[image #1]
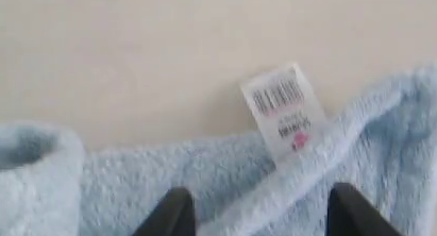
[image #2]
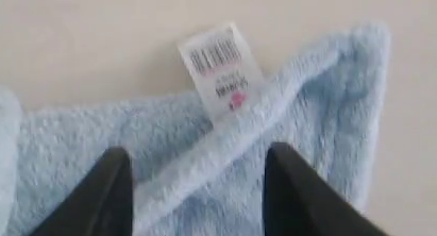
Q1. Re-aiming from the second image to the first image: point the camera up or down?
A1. up

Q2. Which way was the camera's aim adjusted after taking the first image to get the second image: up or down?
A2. down

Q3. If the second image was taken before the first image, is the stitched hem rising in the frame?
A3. no

